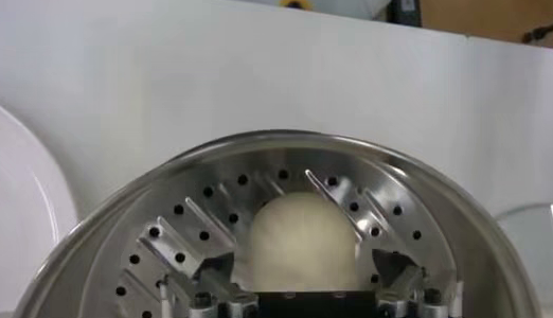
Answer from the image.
Prompt: Tell me if the point at (79, 38) is nearer to the camera than 20 cm. Reply YES or NO.
Response: NO

Prompt: Given the point at (485, 31) and the point at (23, 95), return the one closer to the camera. Tell me briefly.
Response: The point at (23, 95), by the look of it.

Prompt: Is the point at (392, 120) more distant from the camera than 26 cm? Reply YES or NO.
Response: YES

Prompt: Work out how far the point at (324, 6) is from the camera's viewpoint. Answer in a sentence.
Response: It's roughly 85.7 cm from the lens.

Prompt: please estimate depth for the point at (499, 177)
Answer in a sentence.
Response: I'd estimate 41.9 cm.

Prompt: Depth of the point at (403, 43) from the viewer? Tell me briefly.
Response: About 40.0 cm.

Prompt: Taking depth into account, what's the distance between the point at (23, 95) and the point at (499, 177)? Tell me briefly.
Response: Around 53.9 cm.

